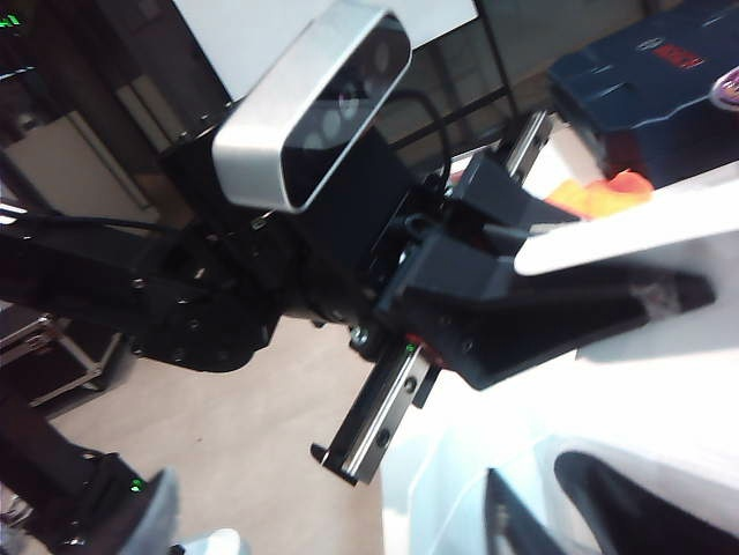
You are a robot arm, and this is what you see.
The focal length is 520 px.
Estimate the distance from the camera to point (686, 32). In m, please. Tell me briefly.

Around 0.797 m.

farther from camera: point (280, 90) or point (25, 32)? Tell me briefly.

The farther one is point (25, 32).

Tell me if point (321, 165) is farther away than point (121, 87).

No

How far does point (25, 32) sit from point (280, 90) (m)? Tell me briefly.

Around 3.940 m, point to point.

Point (702, 149) — depth (m)? Tell me briefly.

About 0.618 m.

camera to point (120, 149) distance pls
In m, please. Tell me briefly.

Depth: 3.549 m.

I need the actual distance from point (121, 87) to point (321, 165), not the on-screen one. In m, please. Tell me briefly.

Roughly 3.678 m.

